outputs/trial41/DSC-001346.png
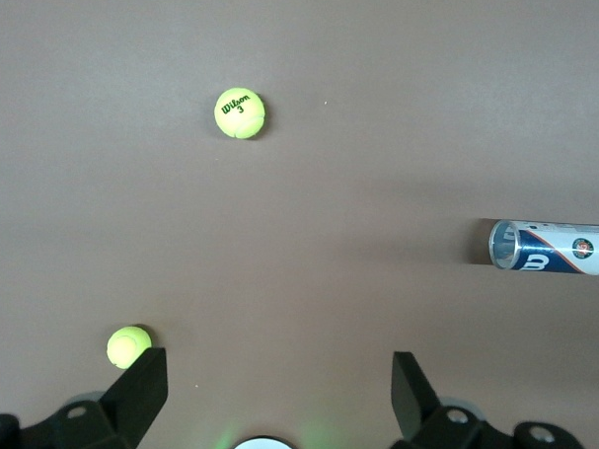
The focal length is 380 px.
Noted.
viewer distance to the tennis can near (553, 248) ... 529 millimetres
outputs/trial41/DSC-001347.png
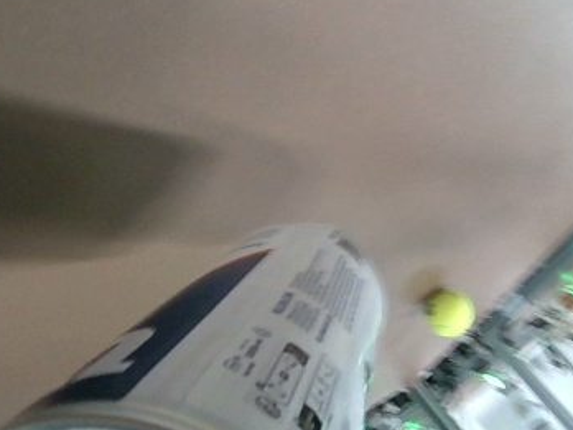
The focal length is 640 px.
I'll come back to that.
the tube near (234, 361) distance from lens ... 132 millimetres
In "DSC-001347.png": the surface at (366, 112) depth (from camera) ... 376 millimetres
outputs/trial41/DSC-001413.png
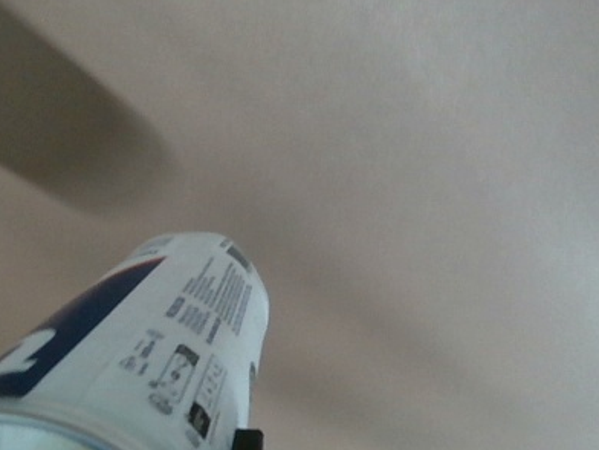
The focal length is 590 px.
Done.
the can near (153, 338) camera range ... 138 millimetres
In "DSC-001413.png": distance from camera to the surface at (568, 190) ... 469 millimetres
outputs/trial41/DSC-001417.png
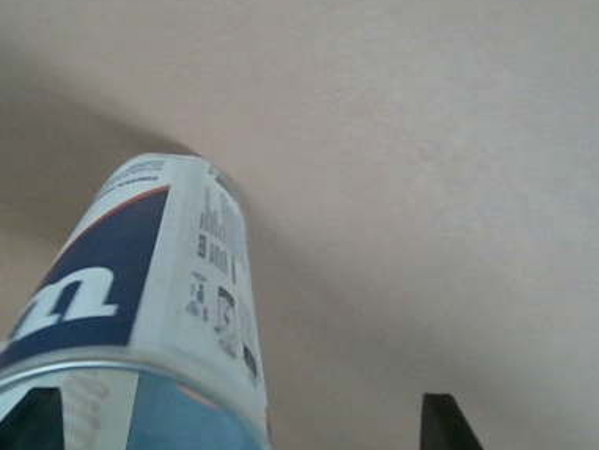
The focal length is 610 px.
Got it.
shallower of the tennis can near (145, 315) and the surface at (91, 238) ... the tennis can near (145, 315)
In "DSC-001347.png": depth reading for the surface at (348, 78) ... 335 millimetres
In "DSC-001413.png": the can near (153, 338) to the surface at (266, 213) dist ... 273 millimetres
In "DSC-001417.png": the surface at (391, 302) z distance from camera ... 360 millimetres
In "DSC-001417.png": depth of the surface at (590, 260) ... 373 millimetres
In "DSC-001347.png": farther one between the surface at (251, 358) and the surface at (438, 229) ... the surface at (438, 229)
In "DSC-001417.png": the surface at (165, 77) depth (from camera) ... 298 millimetres
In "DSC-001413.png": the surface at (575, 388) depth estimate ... 671 millimetres
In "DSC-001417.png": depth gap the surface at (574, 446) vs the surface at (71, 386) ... 215 millimetres
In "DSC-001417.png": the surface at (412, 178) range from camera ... 337 millimetres
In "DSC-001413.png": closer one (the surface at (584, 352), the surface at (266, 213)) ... the surface at (266, 213)
